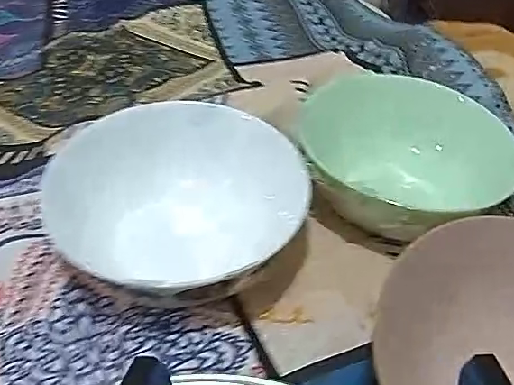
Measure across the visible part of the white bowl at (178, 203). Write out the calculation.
Physical span: about 13.6 cm
Opposite edges: (41, 208), (311, 187)
Span in pixels = sqrt((311 - 41)^2 + (208 - 187)^2) = 271 px
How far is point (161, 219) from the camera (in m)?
0.308
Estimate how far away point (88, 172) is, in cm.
28.4
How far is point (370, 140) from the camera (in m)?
0.367
